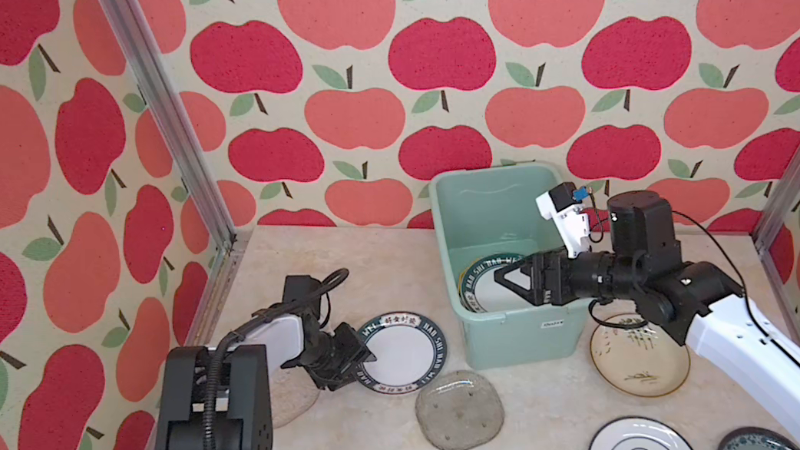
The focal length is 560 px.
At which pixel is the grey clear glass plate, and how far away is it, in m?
(457, 410), 0.969 m
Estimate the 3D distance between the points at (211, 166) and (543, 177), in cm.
66.5
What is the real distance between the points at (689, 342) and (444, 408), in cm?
50.0
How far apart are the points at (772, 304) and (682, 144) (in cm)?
37.0
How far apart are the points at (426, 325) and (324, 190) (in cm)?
38.0
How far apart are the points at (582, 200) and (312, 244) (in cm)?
70.9
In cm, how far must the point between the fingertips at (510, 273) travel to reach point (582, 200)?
13.9
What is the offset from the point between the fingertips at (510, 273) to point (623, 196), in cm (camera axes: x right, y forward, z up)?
11.9, -12.4, 8.6
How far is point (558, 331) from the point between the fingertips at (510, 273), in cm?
22.4
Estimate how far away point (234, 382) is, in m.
0.540
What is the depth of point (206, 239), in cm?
123.4
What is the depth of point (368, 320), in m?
1.079
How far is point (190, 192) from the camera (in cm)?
114.2
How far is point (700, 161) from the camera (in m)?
1.139
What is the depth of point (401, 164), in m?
1.144
